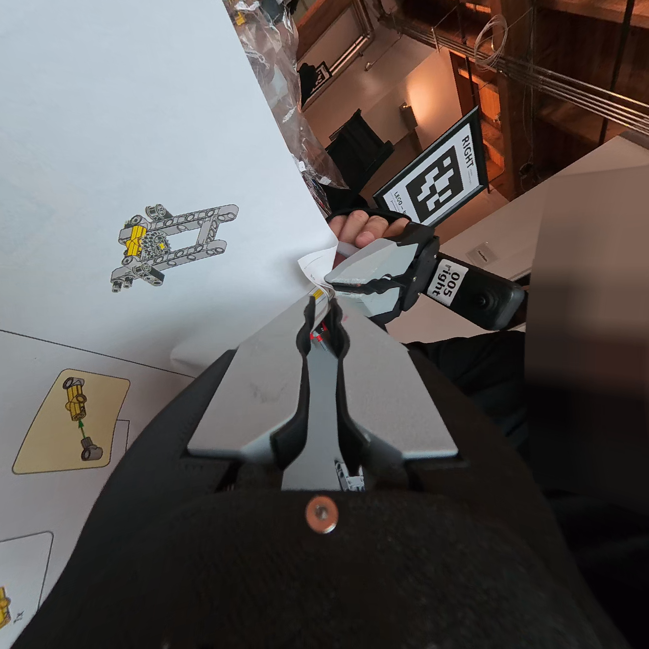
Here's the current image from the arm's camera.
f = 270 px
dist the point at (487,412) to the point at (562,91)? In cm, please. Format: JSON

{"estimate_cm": 402.6}

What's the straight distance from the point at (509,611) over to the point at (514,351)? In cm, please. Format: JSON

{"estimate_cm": 50.1}

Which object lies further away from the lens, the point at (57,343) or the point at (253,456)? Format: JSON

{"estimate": "point at (57,343)"}

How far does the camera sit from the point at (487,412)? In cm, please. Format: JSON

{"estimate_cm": 43.1}

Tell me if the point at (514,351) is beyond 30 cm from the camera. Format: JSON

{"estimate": true}

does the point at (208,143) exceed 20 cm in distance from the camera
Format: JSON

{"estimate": false}

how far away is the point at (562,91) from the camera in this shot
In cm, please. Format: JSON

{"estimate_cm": 275.0}

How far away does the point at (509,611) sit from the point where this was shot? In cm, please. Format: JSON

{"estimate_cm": 3.9}

